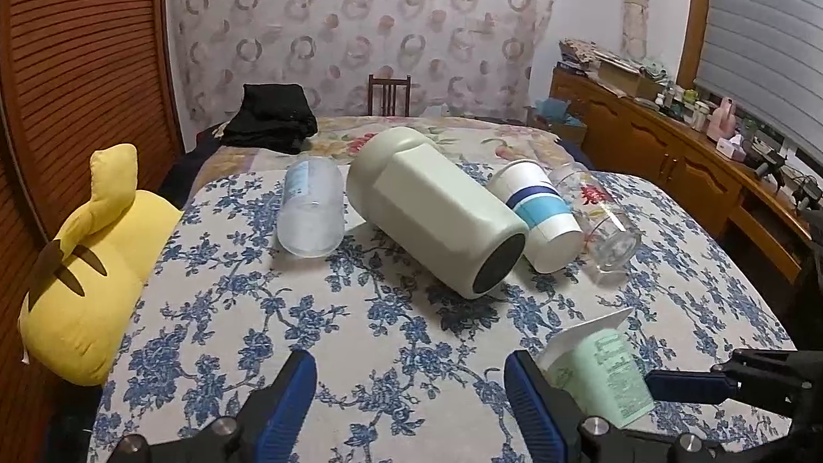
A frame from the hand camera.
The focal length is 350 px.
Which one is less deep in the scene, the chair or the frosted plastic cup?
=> the frosted plastic cup
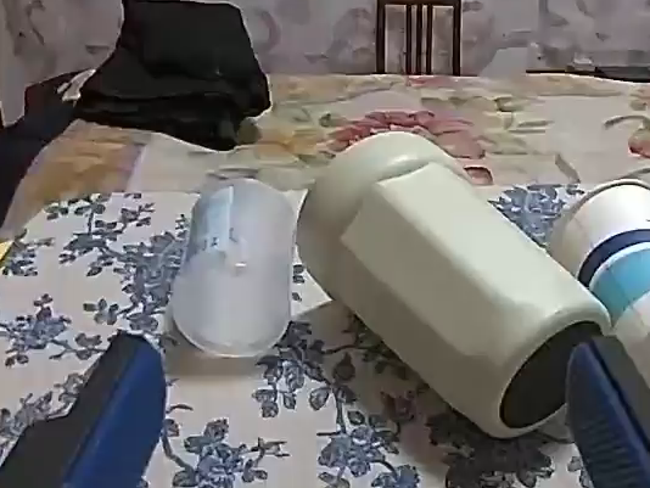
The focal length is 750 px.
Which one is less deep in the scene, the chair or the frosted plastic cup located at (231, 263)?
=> the frosted plastic cup
